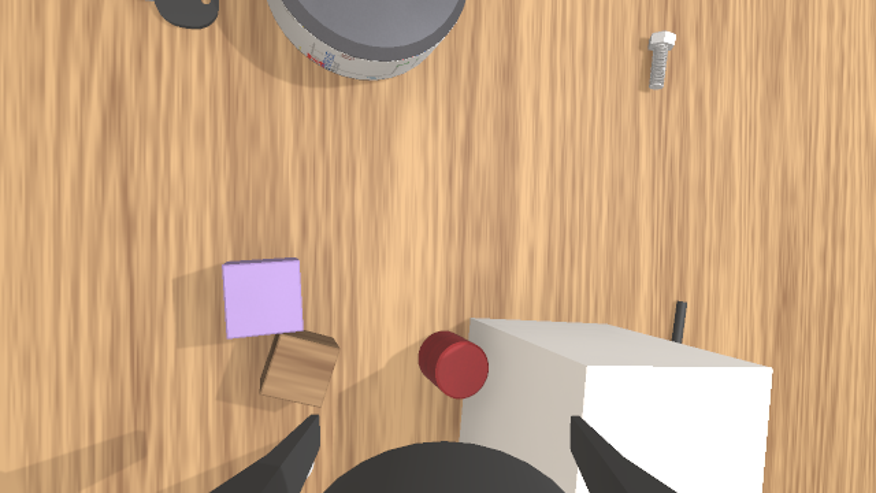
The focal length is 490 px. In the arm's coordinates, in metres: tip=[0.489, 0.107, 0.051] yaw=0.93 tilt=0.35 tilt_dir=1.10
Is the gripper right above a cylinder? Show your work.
Cylinder: pixel (453, 364)
Where the gripper would land: (379, 357)
Error right in the picture ≈ 0.027 m
Error up in the picture ≈ 0.002 m
Picture right, in the arm's axes = (cos(yaw), sin(yaw)) = (cos(0.93), sin(0.93)) = (0.598, 0.802)
Picture up, in the arm's axes = (-sin(yaw), cos(yaw)) = (-0.802, 0.598)
Move = error right * picture right + error up * picture up = 0.027 * (0.598, 0.802) + 0.002 * (-0.802, 0.598) = (0.015, 0.023) m
Target = tip + move = (0.489, 0.107) + (0.015, 0.023) = (0.504, 0.130) m
Distance to move = sqrt(0.015^2 + 0.023^2) = 0.027 m
Lined up (within 0.02 m)? 0.027 >= 0.02, so no
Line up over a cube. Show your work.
Cube: pixel (299, 367)
Where the gripper would land: (379, 357)
Error right in the picture ≈ -0.039 m
Error up in the picture ≈ 0.005 m, ignoring height (the point only appears below the landing spot because of the viewpoint)
Picture right, in the arm's axes = (cos(yaw), sin(yaw)) = (cos(0.93), sin(0.93)) = (0.598, 0.802)
Picture up, in the arm's axes = (-sin(yaw), cos(yaw)) = (-0.802, 0.598)
Move = error right * picture right + error up * picture up = -0.039 * (0.598, 0.802) + 0.005 * (-0.802, 0.598) = (-0.027, -0.028) m
Target = tip + move = (0.489, 0.107) + (-0.027, -0.028) = (0.462, 0.079) m
Distance to move = sqrt((-0.027)^2 + (-0.028)^2) = 0.039 m
Already lined up (within 0.02 m)? 0.039 >= 0.02, so no
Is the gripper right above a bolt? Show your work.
Bolt: pixel (659, 56)
Where the gripper would land: (379, 357)
Error right in the picture ≈ 0.157 m
Error up in the picture ≈ 0.159 m
Picture right, in the arm's axes = (cos(yaw), sin(yaw)) = (cos(0.93), sin(0.93)) = (0.598, 0.802)
Picture up, in the arm's axes = (-sin(yaw), cos(yaw)) = (-0.802, 0.598)
Move = error right * picture right + error up * picture up = 0.157 * (0.598, 0.802) + 0.159 * (-0.802, 0.598) = (-0.034, 0.221) m
Target = tip + move = (0.489, 0.107) + (-0.034, 0.221) = (0.455, 0.328) m
Distance to move = sqrt((-0.034)^2 + 0.221^2) = 0.224 m
Lined up (within 0.02 m)? 0.224 >= 0.02, so no
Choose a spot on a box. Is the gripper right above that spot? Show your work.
Box: pixel (624, 397)
Where the gripper would land: (379, 357)
Error right in the picture ≈ 0.061 m
Error up in the picture ≈ 0.005 m, ignoring height (the point only appears below the landing spot because of the viewpoint)
Picture right, in the arm's axes = (cos(yaw), sin(yaw)) = (cos(0.93), sin(0.93)) = (0.598, 0.802)
Picture up, in the arm's axes = (-sin(yaw), cos(yaw)) = (-0.802, 0.598)
Move = error right * picture right + error up * picture up = 0.061 * (0.598, 0.802) + 0.005 * (-0.802, 0.598) = (0.032, 0.052) m
Target = tip + move = (0.489, 0.107) + (0.032, 0.052) = (0.521, 0.159) m
Distance to move = sqrt(0.032^2 + 0.052^2) = 0.061 m
Lined up (within 0.02 m)? 0.061 >= 0.02, so no
